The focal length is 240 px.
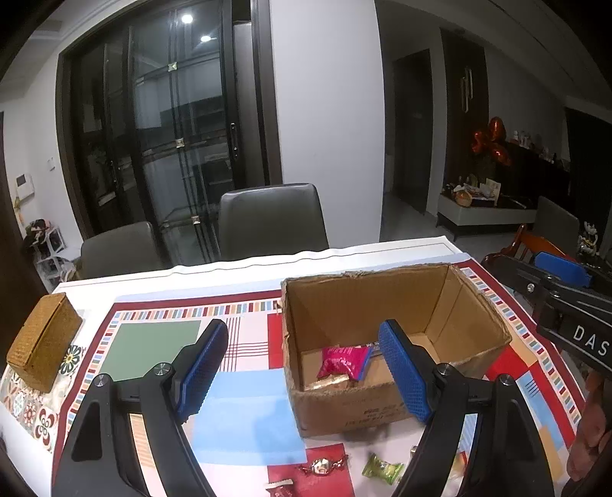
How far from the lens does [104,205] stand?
1.377m

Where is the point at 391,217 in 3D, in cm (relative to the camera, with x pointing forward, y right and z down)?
(257.9, 102.4, -49.5)

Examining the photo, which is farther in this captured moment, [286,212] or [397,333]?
[286,212]

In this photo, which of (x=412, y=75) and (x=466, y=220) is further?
(x=412, y=75)

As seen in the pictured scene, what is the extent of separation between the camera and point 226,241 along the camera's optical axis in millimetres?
832

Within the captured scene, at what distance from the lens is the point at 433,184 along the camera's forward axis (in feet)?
7.473

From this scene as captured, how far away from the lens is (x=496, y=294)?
1.348 feet

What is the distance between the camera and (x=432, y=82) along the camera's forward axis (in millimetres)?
1718

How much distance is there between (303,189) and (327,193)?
1.668ft

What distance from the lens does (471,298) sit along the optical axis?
0.238 m

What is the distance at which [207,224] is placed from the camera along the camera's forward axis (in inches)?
56.48

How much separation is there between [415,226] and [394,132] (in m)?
1.608

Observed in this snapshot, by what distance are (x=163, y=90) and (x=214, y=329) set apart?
1.524m

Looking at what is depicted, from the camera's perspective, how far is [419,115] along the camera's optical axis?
7.282 feet

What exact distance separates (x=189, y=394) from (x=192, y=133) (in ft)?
4.694

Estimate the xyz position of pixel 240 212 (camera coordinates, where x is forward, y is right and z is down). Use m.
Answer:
(0.820, -0.227, -0.172)

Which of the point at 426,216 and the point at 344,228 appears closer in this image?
the point at 344,228

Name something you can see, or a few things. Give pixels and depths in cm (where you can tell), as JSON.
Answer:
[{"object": "dining table", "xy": [214, 273], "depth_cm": 56.3}, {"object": "green-wrapped candy", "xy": [381, 466]}, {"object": "pink packet", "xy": [342, 361], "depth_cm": 28.3}, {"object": "red-and-white wrapper", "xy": [279, 489]}, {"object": "patchwork-patterned cloth", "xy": [161, 337], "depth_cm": 38.6}, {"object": "twist-wrapped candy", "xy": [323, 465]}]
